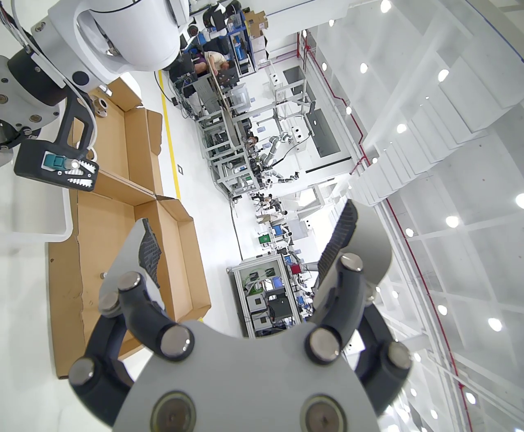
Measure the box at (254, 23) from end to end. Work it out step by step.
Physical size ≈ 40.1 cm
Edges: (246, 26), (267, 21)
Size in pixels = √((267 - 246)² + (26 - 21)²) = 22 px
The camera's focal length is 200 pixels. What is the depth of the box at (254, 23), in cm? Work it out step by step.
Distance = focal length · physical size / size in pixels = 200 · 40.1 / 22 = 364.5 cm
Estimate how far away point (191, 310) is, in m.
0.59
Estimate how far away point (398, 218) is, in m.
4.74
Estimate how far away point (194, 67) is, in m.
3.23
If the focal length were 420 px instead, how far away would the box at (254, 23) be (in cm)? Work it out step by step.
Distance = focal length · physical size / size in pixels = 420 · 40.1 / 22 = 765.5 cm
